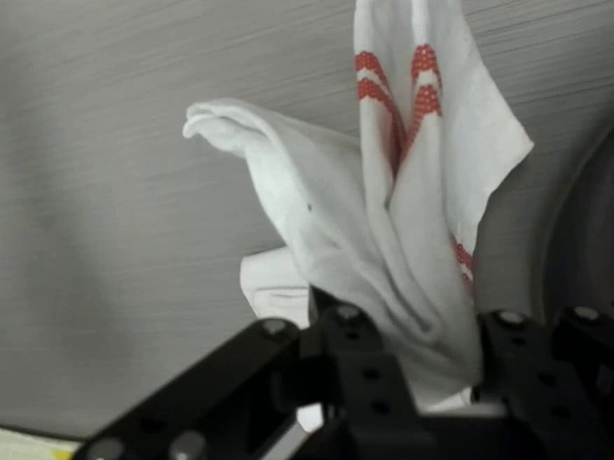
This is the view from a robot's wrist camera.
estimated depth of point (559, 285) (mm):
325
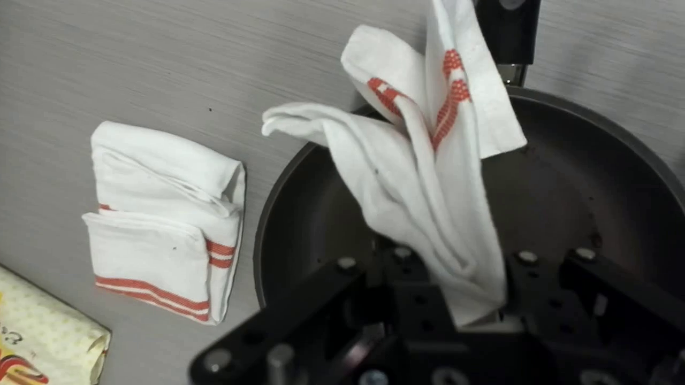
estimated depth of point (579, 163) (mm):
274
